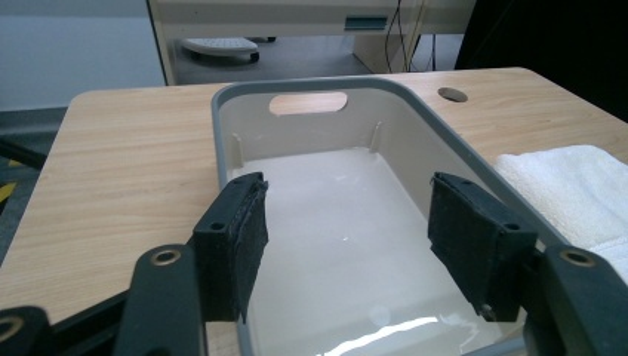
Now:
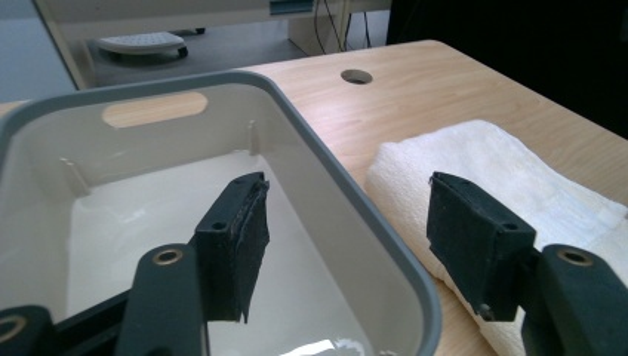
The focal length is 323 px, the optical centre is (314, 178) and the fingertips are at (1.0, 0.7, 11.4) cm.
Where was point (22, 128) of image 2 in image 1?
[222, 105]
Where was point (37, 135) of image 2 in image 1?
[226, 113]
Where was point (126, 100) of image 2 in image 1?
[289, 92]
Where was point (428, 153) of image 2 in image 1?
[548, 168]
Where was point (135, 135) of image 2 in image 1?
[286, 123]
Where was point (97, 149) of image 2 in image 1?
[257, 130]
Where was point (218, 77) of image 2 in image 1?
[362, 82]
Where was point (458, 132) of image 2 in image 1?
[571, 153]
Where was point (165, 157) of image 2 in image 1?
[301, 145]
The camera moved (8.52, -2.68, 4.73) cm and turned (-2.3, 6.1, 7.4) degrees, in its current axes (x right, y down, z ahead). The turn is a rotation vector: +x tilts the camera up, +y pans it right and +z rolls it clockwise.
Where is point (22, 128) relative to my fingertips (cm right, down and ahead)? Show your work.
Match in image 1: (222, 105)
Lens distortion: small
Without the rotation = (222, 105) rotated by (2.3, -6.1, -7.4) degrees = (172, 104)
Disparity in x = 172 - 22 = 150 px
Pixels from centre = 172 - 314 = -142 px
Depth = (focal length · move right - pixels from centre · move ahead) / disparity = (323 · 8.52 - (-142) · 4.73) / 150 = (2751.96 - (-671.66)) / 150 = 3423.62 / 150 = 22.8 cm
Right of the camera ≈ -20.8 cm
Down from the camera ≈ -3.6 cm
Offset = (right, down, depth) - fingertips = (-20.8, -3.6, 22.8) - (1.0, 0.7, 11.4) = (-21.8, -4.3, 11.4) cm
Would closing now pinch that exact spot? no
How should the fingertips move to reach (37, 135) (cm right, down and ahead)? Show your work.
Match in image 1: (226, 113)
Lens distortion: small
Without the rotation = (226, 113) rotated by (2.3, -6.1, -7.4) degrees = (178, 111)
Disparity in x = 178 - 37 = 141 px
Pixels from centre = 178 - 314 = -136 px
Depth = (focal length · move right - pixels from centre · move ahead) / disparity = (323 · 8.52 - (-136) · 4.73) / 141 = (2751.96 - (-643.28)) / 141 = 3395.24 / 141 = 24.1 cm
Right of the camera ≈ -20.9 cm
Down from the camera ≈ -3.2 cm
Offset = (right, down, depth) - fingertips = (-20.9, -3.2, 24.1) - (1.0, 0.7, 11.4) = (-21.9, -3.9, 12.7) cm
Would closing now pinch that exact spot? no
